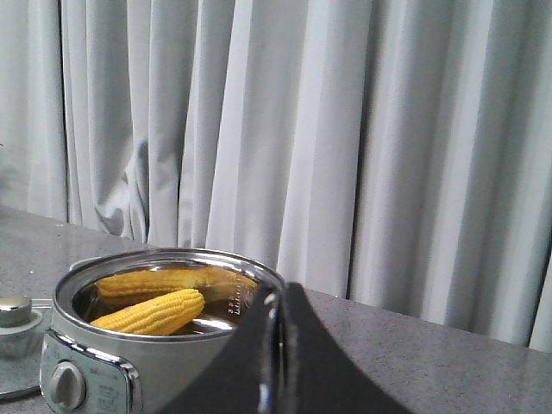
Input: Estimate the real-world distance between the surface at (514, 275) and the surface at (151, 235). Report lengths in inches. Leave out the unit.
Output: 29.7
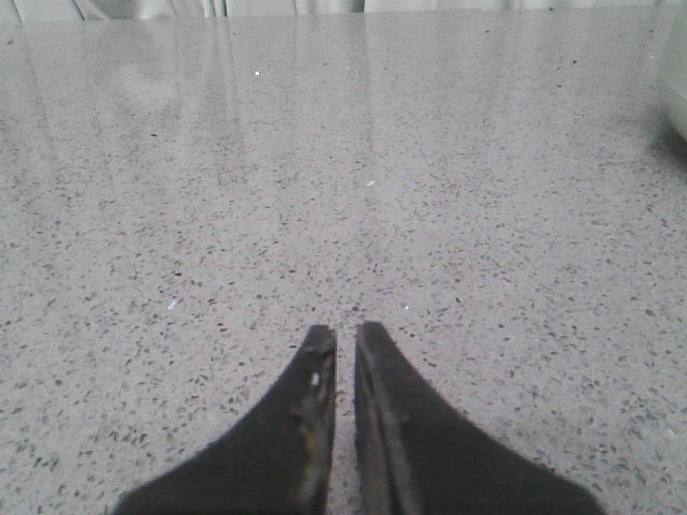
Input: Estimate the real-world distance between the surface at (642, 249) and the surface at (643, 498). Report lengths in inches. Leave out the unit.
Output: 4.6
